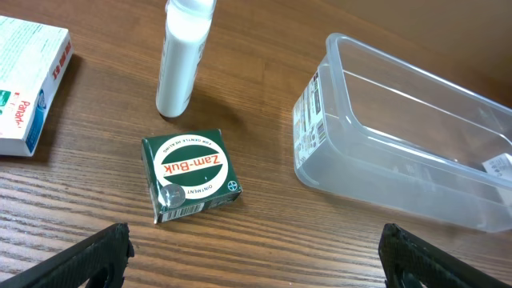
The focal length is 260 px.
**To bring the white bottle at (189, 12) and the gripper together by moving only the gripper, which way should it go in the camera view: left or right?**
Left

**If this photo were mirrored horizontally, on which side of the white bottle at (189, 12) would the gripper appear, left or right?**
Left

